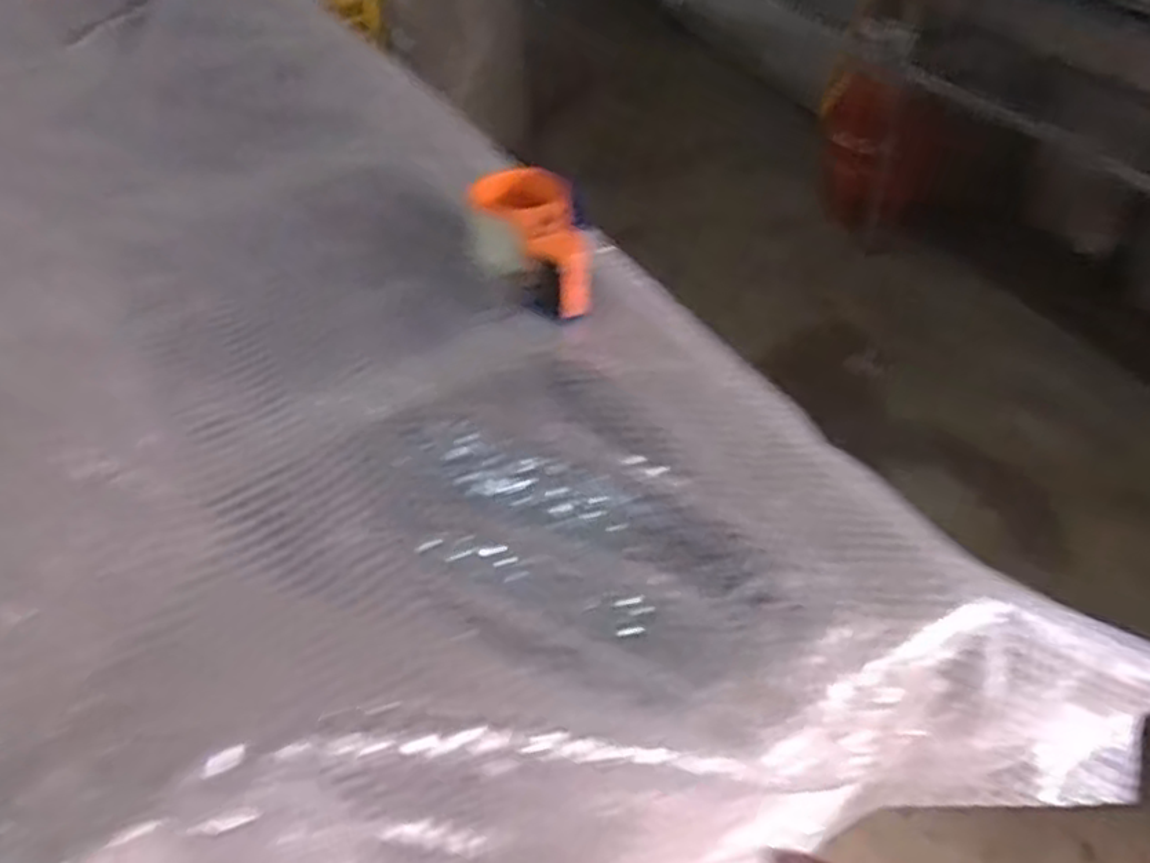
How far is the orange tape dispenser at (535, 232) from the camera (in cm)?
75.2
